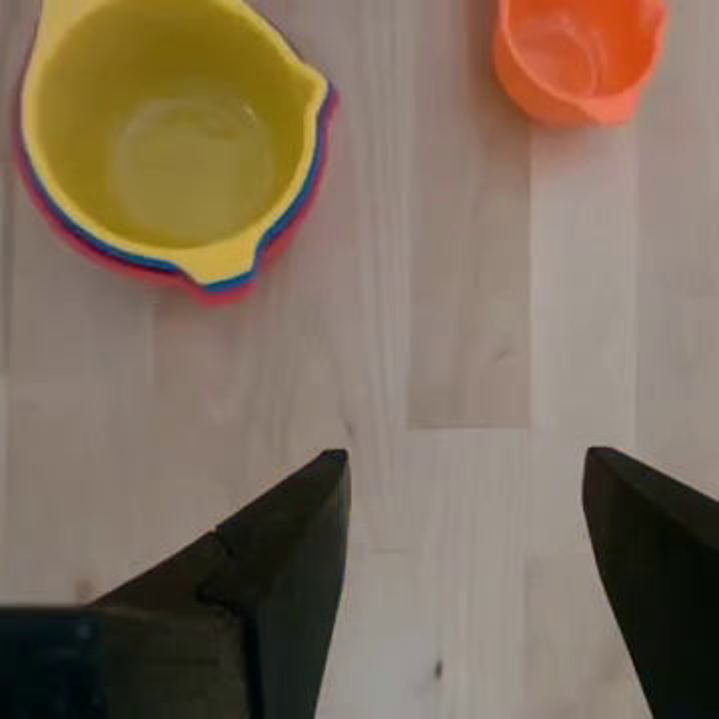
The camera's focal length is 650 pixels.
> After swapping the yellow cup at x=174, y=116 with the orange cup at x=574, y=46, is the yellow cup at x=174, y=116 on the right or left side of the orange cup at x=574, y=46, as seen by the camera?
right
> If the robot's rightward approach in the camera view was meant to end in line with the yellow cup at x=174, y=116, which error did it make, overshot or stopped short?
overshot
